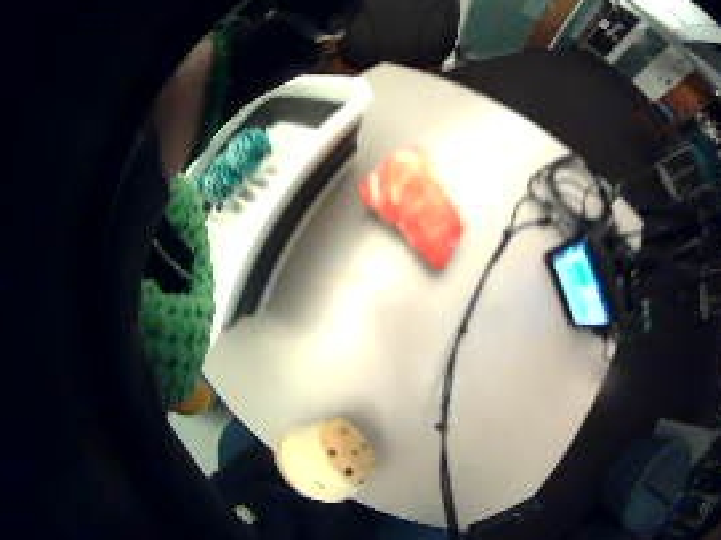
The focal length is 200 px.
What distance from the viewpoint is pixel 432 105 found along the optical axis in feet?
1.152

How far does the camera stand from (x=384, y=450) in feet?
0.687

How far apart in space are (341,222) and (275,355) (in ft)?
0.709

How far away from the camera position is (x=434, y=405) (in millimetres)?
209

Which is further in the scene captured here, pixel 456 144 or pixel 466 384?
pixel 456 144

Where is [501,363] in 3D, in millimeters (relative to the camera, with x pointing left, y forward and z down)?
(-176, 202, 125)

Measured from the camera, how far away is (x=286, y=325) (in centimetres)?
28.5

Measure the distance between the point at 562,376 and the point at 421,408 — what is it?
0.217m

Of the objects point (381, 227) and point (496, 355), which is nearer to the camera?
point (496, 355)

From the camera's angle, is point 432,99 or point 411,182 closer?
point 411,182

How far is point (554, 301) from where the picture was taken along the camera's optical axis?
7.75 inches

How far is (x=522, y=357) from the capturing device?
19.4cm

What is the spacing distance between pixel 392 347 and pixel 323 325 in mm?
96

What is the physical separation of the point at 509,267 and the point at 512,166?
20.5 cm

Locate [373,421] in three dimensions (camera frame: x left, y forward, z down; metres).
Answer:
(-0.004, 0.221, 0.193)

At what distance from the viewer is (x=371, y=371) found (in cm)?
23.9

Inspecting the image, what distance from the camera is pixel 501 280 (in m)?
0.230

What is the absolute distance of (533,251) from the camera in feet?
0.737

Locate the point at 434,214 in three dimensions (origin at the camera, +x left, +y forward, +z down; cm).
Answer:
(-8.8, 23.0, -7.0)

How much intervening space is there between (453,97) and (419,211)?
0.388 m

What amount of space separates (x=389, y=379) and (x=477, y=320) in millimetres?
137
